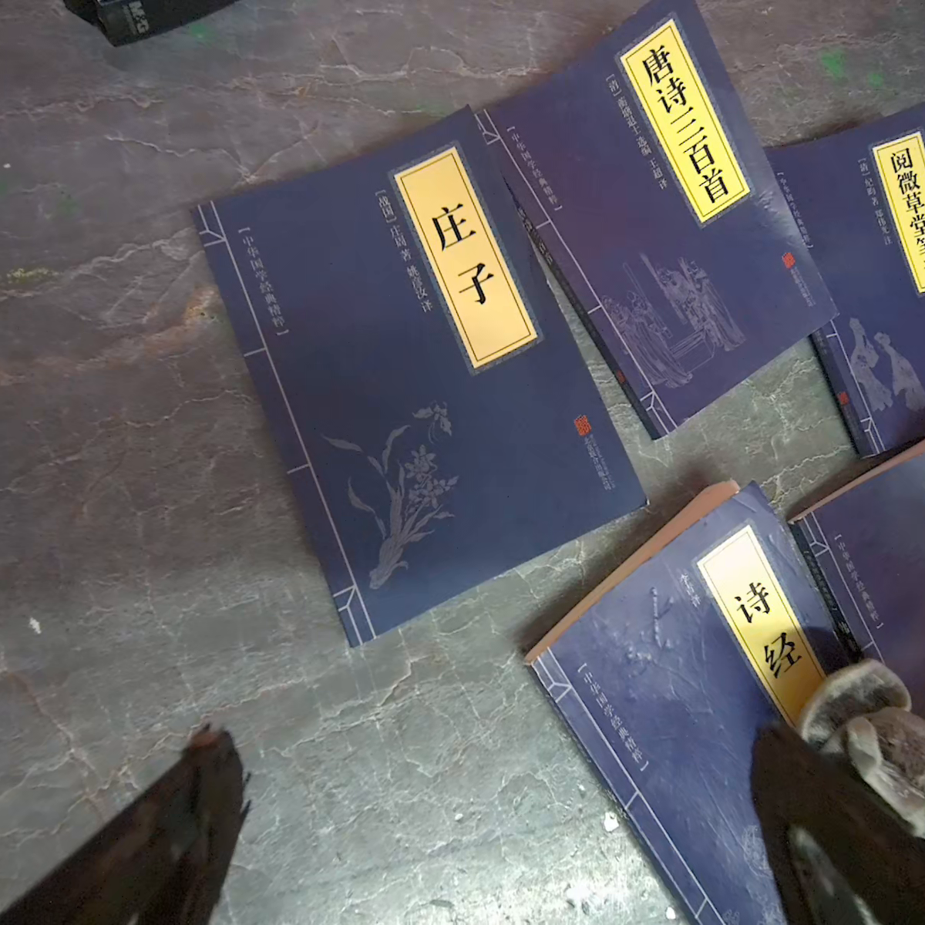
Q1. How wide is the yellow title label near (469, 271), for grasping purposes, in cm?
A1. ~3.1 cm

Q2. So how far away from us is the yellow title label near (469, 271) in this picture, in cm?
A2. ~23.1 cm

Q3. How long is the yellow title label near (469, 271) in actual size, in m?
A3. ~0.093 m

